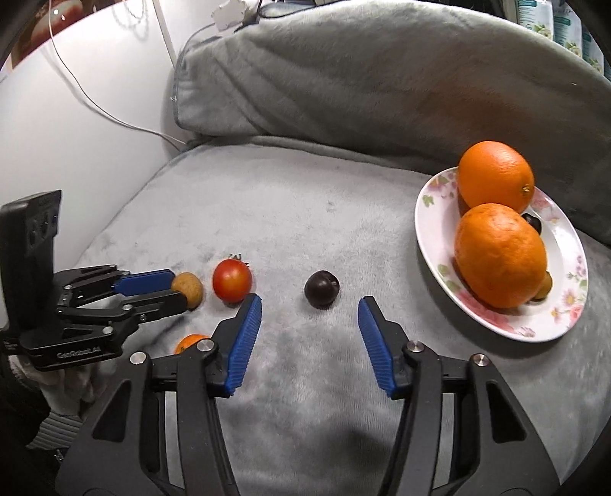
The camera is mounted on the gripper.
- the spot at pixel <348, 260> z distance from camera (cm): 18
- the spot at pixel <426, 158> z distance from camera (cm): 23
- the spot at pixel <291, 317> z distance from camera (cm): 16
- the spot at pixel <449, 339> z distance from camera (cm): 12
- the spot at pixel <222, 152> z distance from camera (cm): 36
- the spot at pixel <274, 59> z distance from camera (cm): 22
